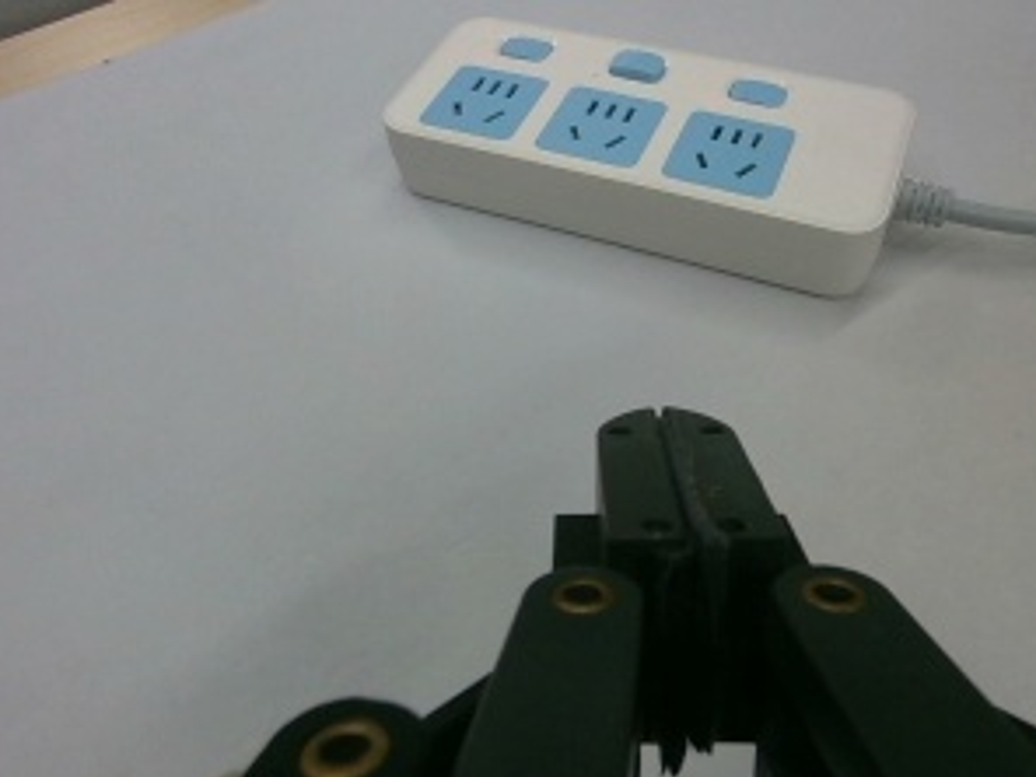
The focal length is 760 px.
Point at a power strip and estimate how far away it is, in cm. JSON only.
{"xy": [715, 162], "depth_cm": 23.3}
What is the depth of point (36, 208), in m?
0.28
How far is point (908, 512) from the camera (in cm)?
19.9
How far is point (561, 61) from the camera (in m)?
0.26
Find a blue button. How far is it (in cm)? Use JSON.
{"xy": [638, 64], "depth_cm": 25.9}
